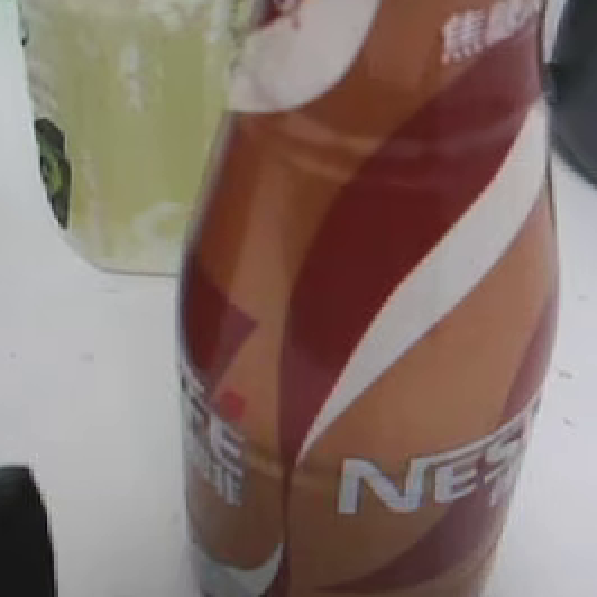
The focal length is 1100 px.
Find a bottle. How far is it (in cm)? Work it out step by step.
Location: (369, 322)
Edges: (191, 235), (554, 258)
Size in the image = √((554 − 191)² + (258 − 235)²) = 364 px
Real size ≈ 4.9 cm
Depth = focal length × real size / size in the image = 1100 × 4.9 / 364 = 14.8 cm
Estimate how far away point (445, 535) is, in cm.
16.2
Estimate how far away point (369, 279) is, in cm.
13.2
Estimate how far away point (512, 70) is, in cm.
12.3
